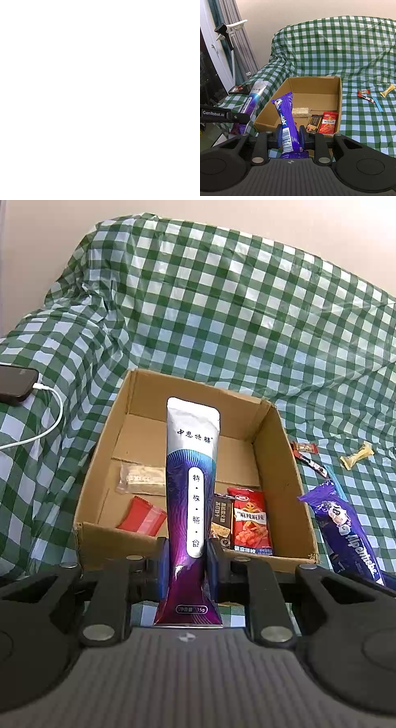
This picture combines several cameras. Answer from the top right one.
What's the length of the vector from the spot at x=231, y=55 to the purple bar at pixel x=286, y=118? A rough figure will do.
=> It comes to 880 mm.
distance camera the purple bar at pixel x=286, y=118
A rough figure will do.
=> I'd say 135 mm.
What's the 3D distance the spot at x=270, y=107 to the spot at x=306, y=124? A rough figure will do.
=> The distance is about 159 mm.
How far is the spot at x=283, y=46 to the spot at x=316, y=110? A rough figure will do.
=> approx 560 mm
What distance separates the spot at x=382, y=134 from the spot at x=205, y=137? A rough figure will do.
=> 1910 mm or so.
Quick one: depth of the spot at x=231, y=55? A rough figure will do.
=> Close to 746 mm.
